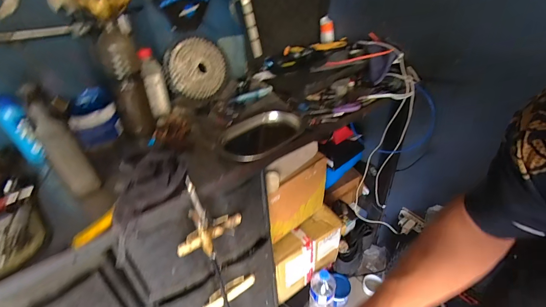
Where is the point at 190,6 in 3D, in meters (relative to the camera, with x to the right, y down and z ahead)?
(-0.215, -0.384, 0.746)

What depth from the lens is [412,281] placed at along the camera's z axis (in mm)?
355

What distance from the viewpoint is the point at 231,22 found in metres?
0.910

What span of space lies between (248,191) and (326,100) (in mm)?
359

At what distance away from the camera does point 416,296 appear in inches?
13.82

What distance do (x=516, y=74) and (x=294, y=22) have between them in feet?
2.307

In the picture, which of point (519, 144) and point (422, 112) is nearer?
point (519, 144)

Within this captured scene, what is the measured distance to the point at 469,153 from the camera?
74.6 cm

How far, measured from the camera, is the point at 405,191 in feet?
3.627

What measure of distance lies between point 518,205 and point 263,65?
0.834 meters

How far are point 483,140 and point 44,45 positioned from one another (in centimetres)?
103.5

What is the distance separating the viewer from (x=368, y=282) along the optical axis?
1255 millimetres

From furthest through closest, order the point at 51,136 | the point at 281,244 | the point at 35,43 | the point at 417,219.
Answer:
the point at 417,219 > the point at 281,244 > the point at 35,43 > the point at 51,136

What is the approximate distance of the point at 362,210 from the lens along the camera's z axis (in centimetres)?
131.4

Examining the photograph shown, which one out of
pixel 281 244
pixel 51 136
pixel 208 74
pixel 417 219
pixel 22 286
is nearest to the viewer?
pixel 22 286

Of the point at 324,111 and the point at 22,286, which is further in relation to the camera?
the point at 324,111

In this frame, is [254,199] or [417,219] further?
[417,219]

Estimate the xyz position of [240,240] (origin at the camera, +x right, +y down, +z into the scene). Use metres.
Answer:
(-0.079, 0.211, 0.695)

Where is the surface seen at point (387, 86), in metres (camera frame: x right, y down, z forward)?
(0.342, -0.200, 0.856)

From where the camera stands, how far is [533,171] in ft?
0.740

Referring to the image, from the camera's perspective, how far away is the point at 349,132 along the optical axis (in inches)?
42.21

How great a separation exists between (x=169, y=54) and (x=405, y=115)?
2.290 feet

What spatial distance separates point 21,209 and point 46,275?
0.143 meters
